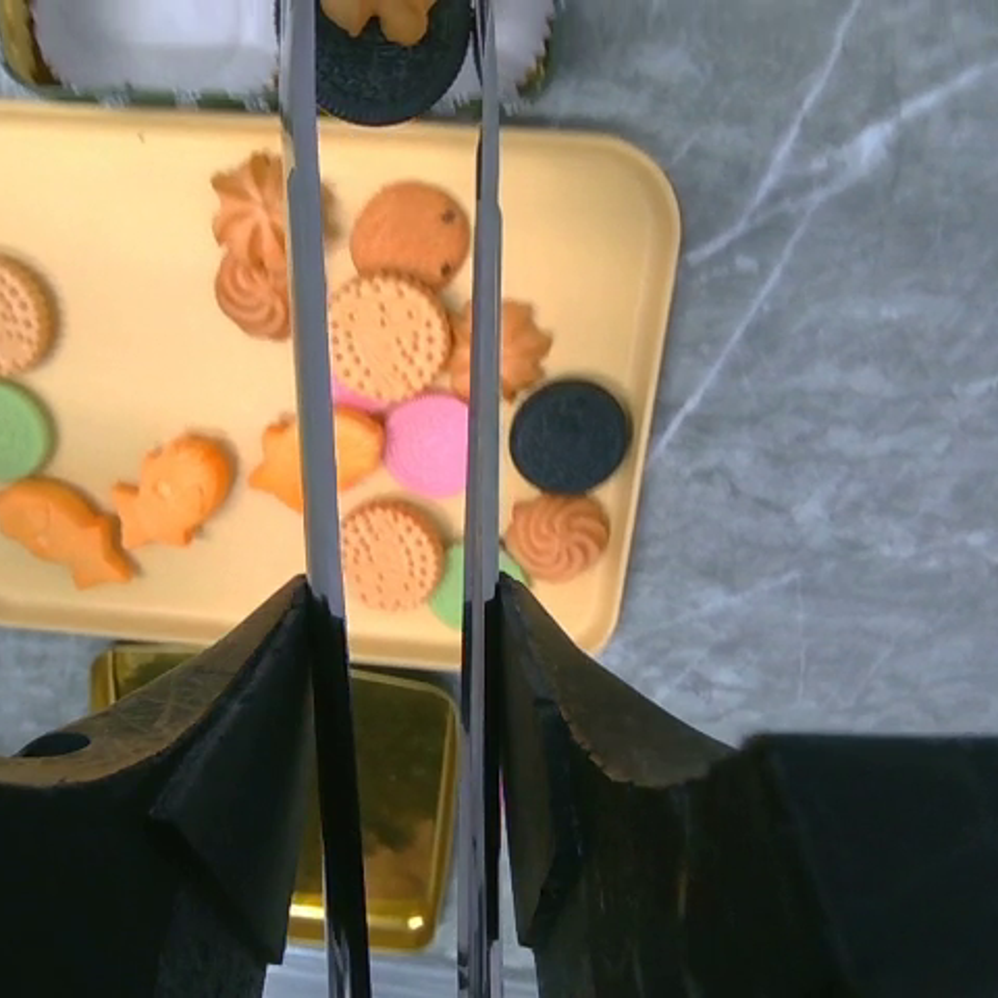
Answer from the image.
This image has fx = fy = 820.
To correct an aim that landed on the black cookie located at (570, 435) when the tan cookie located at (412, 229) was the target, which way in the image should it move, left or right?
left
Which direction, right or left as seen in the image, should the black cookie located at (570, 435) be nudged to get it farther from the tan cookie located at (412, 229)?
right
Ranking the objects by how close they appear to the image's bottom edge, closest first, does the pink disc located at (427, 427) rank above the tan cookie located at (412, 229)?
yes
